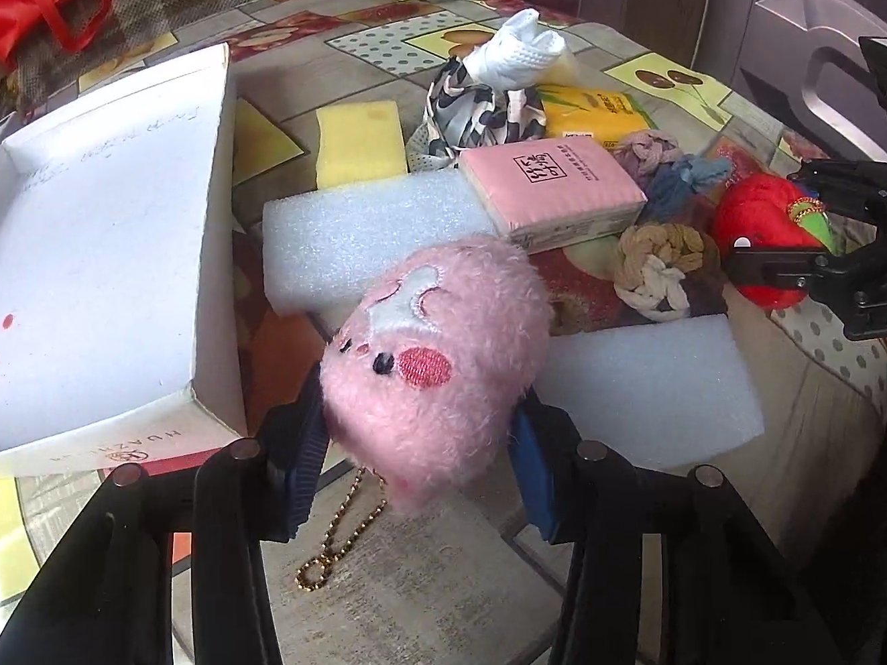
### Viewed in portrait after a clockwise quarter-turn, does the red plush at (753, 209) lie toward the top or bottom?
bottom

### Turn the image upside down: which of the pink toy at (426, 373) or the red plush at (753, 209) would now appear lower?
the red plush

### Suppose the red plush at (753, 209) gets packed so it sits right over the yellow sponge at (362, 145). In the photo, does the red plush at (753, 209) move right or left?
left

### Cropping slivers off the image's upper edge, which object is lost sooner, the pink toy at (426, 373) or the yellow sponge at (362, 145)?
the yellow sponge

